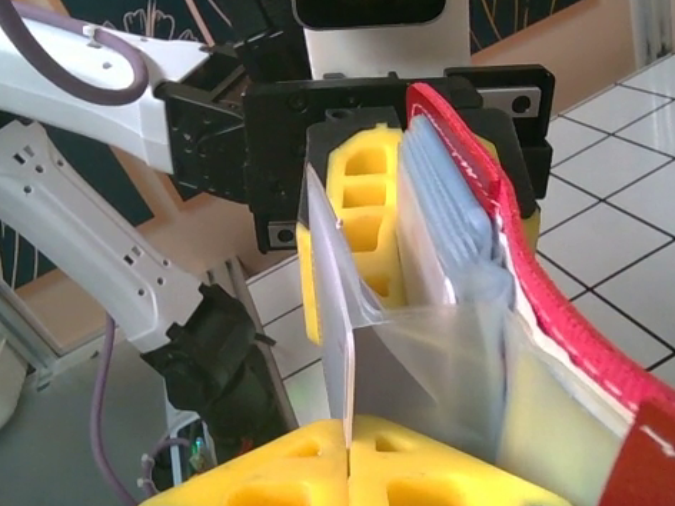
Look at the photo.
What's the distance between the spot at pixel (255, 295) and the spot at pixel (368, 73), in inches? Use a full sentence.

The distance separating the spot at pixel (255, 295) and the spot at pixel (368, 73) is roughly 22.4 inches.

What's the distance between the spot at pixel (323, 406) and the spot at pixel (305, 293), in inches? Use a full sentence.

The distance separating the spot at pixel (323, 406) and the spot at pixel (305, 293) is roughly 16.6 inches.

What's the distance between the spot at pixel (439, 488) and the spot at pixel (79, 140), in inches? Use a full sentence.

The distance separating the spot at pixel (439, 488) and the spot at pixel (79, 140) is roughly 28.4 inches.

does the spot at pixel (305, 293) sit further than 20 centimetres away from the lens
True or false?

False

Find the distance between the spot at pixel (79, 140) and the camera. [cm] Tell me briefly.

The spot at pixel (79, 140) sits 68.9 centimetres from the camera.

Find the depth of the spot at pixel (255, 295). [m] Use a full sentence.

The camera is separated from the spot at pixel (255, 295) by 0.729 metres.

